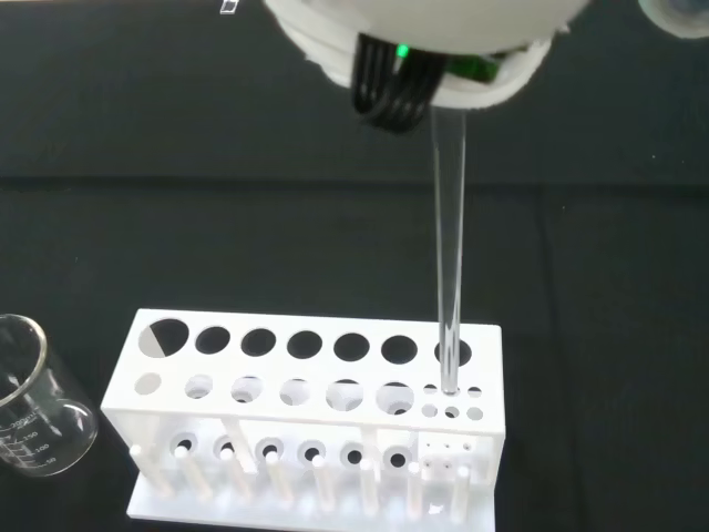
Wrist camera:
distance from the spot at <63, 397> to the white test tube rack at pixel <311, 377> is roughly 16.7 centimetres
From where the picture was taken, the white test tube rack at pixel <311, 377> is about 39.6 centimetres away.
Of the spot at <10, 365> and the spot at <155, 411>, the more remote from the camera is the spot at <10, 365>.
